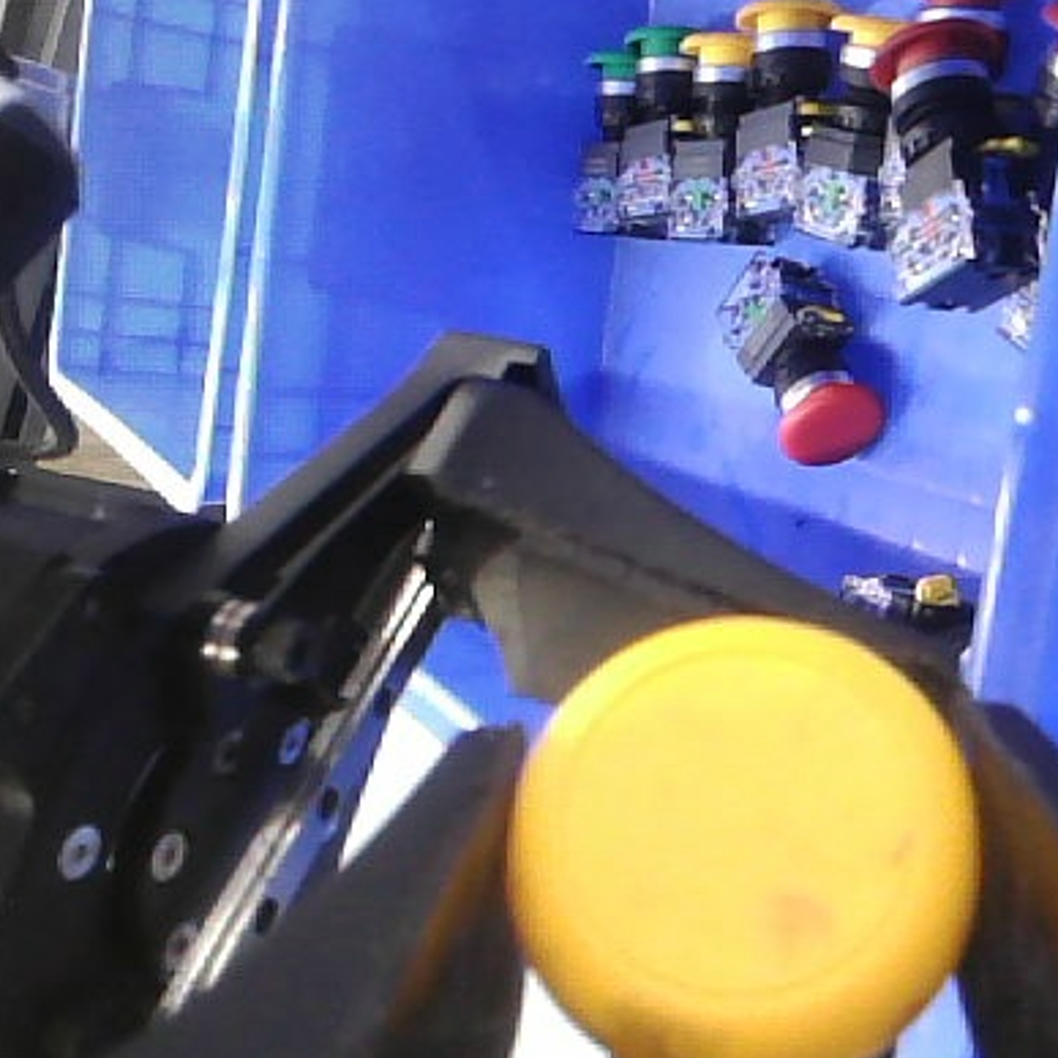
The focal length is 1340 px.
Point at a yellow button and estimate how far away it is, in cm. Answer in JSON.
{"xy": [743, 833], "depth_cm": 10.1}
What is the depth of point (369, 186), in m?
0.557
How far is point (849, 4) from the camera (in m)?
0.496
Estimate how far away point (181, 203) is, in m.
0.948
